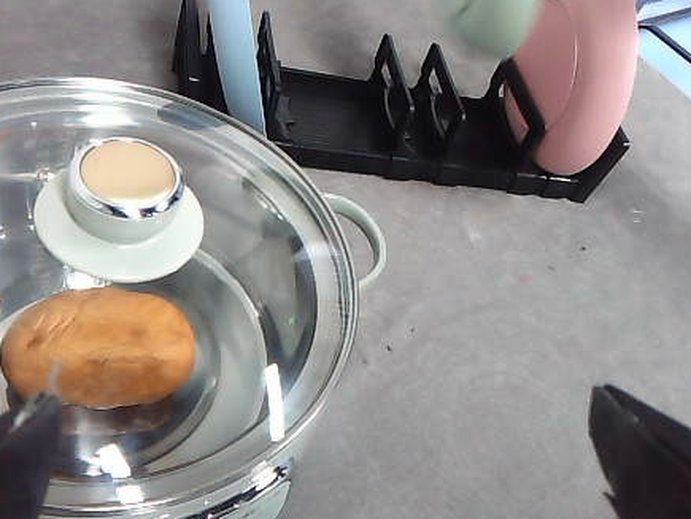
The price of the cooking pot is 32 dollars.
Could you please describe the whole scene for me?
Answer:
A pot with a transparent lid sits on a grey surface, and a brown, oblong item that looks like bread or a potato can be seen at the lid. Behind it is a black rack holding a light blue item and a pink plate-like item, with a blurry pale green object near the top. Dark gripper fingers show at the lower left and right edges.
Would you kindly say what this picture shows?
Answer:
It shows a lidded pot on a grey surface beside a black rack holding colourful items, seen from a gripper's camera.
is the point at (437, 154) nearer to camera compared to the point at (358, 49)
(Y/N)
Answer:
Y
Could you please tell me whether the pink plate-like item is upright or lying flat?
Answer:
Upright, leaning slightly
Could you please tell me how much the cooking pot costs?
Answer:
The cooking pot costs 32 dollars.
